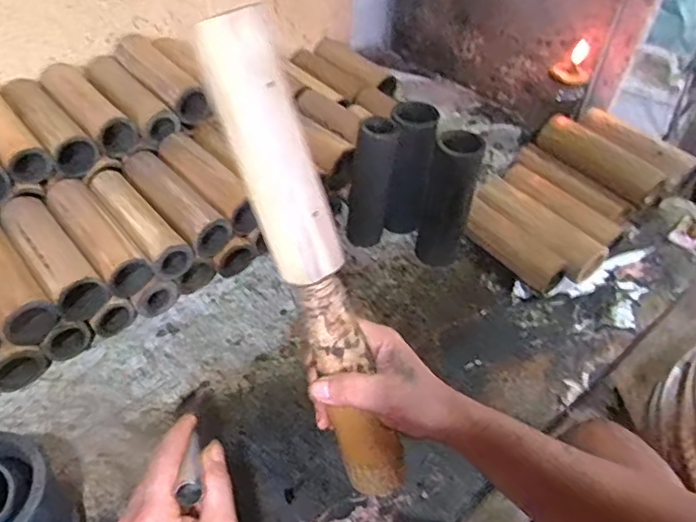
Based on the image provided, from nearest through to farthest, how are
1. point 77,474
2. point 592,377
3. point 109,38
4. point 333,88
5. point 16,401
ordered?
point 77,474, point 16,401, point 592,377, point 109,38, point 333,88

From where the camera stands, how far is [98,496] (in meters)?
0.498

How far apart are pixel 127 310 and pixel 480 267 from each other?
17.66 inches

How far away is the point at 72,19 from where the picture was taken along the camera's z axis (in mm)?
744

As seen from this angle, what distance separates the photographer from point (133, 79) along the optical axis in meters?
0.769

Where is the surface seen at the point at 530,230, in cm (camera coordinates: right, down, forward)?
(23.5, -3.9, 74.3)

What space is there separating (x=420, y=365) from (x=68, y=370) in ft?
1.294

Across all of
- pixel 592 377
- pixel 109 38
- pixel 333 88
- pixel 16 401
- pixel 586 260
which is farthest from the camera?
pixel 333 88

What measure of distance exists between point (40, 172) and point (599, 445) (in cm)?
69.0

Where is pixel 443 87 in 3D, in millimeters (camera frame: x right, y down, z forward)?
(183, -335, 1093)

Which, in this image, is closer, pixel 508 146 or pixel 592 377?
pixel 592 377

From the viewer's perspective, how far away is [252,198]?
14.60 inches

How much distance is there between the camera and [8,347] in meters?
0.543

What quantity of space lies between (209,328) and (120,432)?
15.4 centimetres

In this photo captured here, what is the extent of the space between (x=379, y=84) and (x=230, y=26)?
72.6 centimetres

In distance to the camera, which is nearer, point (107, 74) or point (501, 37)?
point (107, 74)

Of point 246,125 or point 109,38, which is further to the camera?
point 109,38

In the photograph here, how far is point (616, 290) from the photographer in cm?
74.5

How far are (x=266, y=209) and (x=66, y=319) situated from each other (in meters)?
0.330

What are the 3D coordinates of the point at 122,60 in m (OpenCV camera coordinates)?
(-0.326, -0.289, 0.783)

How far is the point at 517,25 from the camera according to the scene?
958 millimetres

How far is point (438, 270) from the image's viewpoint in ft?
2.470

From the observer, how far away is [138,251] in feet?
1.987
